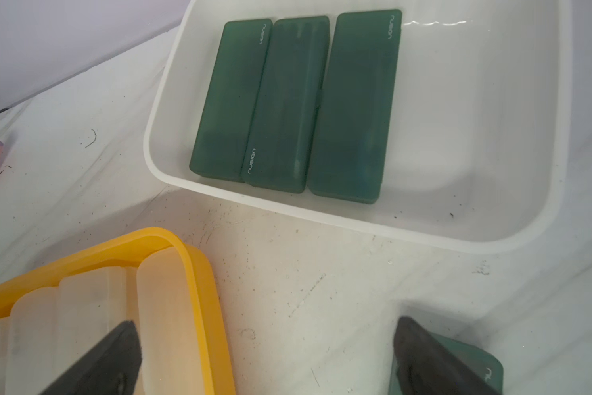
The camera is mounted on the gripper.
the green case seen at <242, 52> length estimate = 196mm
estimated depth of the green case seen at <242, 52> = 335mm
